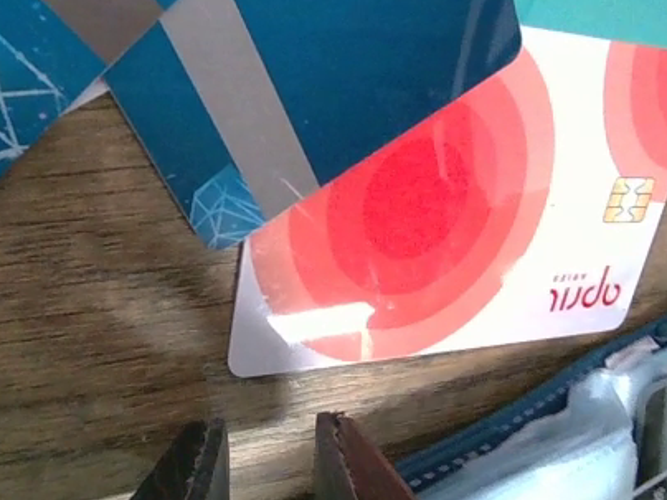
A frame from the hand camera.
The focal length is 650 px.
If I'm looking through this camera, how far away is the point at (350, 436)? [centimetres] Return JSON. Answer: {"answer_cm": 8.4}
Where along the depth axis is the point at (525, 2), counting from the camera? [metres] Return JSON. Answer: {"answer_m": 0.093}
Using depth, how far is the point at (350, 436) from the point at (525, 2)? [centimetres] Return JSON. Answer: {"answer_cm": 6.5}
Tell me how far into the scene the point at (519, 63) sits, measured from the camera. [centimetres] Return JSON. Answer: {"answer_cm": 9.7}
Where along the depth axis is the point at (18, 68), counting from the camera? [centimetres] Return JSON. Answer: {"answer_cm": 6.3}
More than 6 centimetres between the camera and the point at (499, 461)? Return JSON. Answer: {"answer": true}
